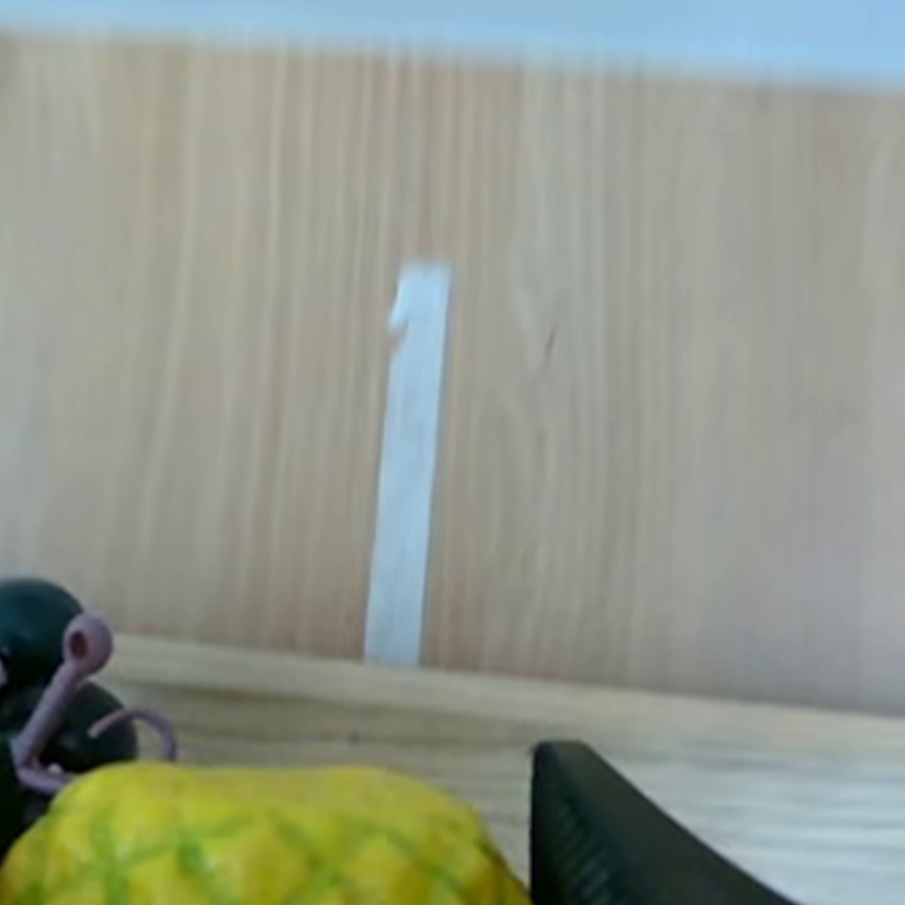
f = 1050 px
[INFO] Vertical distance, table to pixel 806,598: 0 millimetres
